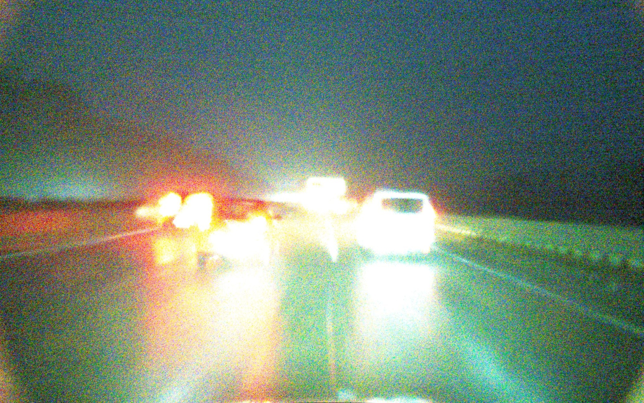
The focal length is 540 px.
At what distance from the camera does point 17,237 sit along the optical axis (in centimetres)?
1540

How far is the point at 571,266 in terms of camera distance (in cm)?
1576

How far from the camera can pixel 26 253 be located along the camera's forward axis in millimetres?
13800

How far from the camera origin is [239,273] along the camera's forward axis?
10523 mm

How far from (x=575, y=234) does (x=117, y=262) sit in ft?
41.7

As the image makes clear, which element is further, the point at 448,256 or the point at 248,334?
the point at 448,256

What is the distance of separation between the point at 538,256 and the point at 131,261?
12.9 meters

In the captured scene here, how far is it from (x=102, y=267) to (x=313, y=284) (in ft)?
16.0

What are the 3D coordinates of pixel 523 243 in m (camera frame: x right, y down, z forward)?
(7.44, 1.65, 20.53)

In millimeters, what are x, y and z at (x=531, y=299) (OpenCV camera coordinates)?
(3458, 1634, 9183)

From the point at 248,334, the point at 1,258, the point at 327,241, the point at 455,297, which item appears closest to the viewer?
the point at 248,334

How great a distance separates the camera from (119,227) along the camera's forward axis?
22459mm

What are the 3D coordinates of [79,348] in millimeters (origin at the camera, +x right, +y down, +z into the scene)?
(-2561, 1483, 5606)

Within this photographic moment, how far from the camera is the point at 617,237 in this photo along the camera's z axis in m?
13.8

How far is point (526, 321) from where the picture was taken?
732cm

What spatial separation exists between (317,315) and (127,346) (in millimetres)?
2606

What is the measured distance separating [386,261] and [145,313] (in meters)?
7.24

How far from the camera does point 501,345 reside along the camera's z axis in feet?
19.8

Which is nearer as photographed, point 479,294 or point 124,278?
point 479,294

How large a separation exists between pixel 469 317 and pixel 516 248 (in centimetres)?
1389

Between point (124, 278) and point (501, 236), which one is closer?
point (124, 278)

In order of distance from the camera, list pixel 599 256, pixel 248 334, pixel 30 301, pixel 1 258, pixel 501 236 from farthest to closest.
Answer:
pixel 501 236
pixel 599 256
pixel 1 258
pixel 30 301
pixel 248 334

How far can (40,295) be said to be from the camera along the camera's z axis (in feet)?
26.1
